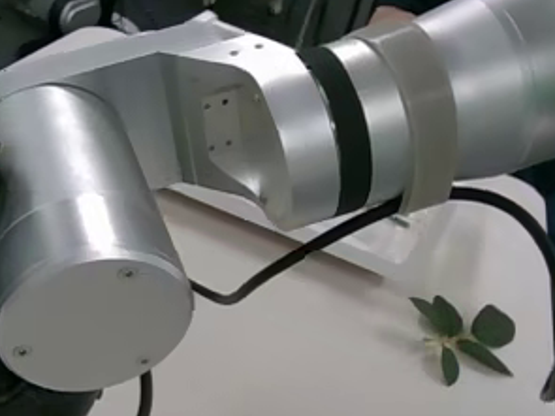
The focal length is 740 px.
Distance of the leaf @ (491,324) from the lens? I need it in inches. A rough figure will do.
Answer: Around 29 in
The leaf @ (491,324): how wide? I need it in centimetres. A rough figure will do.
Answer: Around 4 cm
